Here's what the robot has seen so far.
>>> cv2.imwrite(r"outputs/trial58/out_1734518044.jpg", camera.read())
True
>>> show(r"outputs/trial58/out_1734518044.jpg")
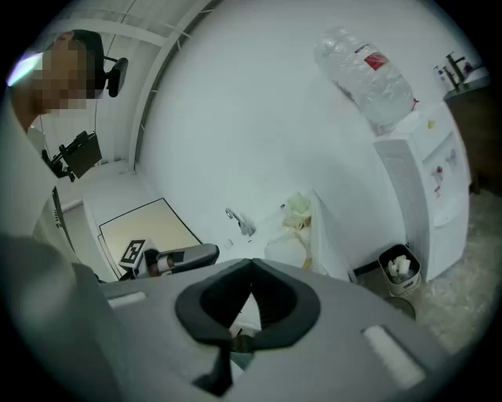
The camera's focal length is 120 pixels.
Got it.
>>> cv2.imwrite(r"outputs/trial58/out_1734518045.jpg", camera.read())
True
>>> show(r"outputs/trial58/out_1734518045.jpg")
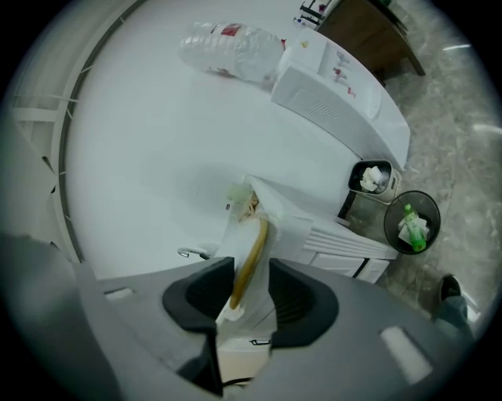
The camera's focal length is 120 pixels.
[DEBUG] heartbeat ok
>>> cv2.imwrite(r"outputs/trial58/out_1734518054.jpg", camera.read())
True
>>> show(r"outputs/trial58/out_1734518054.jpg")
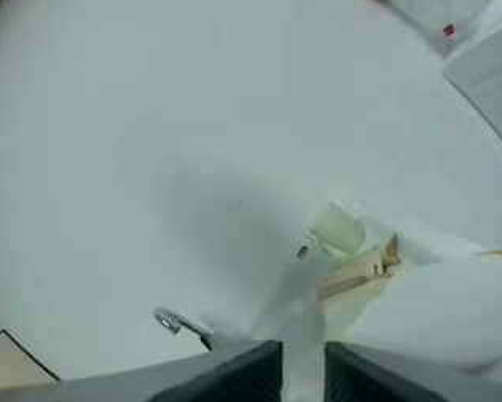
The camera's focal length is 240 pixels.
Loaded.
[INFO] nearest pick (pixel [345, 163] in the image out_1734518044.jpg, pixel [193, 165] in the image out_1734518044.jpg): pixel [345, 163] in the image out_1734518044.jpg
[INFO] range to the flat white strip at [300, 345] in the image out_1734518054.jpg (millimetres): 466
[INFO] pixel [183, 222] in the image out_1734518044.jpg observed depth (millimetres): 1367
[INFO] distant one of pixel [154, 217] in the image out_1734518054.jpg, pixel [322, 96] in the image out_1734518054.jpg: pixel [154, 217] in the image out_1734518054.jpg
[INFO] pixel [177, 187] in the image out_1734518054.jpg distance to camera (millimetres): 613
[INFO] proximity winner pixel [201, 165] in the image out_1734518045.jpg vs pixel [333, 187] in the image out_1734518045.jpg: pixel [201, 165] in the image out_1734518045.jpg
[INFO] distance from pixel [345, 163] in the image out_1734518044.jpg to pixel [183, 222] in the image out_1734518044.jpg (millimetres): 1661
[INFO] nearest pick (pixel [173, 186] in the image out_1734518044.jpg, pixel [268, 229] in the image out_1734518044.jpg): pixel [268, 229] in the image out_1734518044.jpg
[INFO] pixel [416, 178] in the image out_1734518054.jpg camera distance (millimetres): 488
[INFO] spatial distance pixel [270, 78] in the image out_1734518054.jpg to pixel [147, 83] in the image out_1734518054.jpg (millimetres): 321
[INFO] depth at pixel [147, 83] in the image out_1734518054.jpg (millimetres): 605
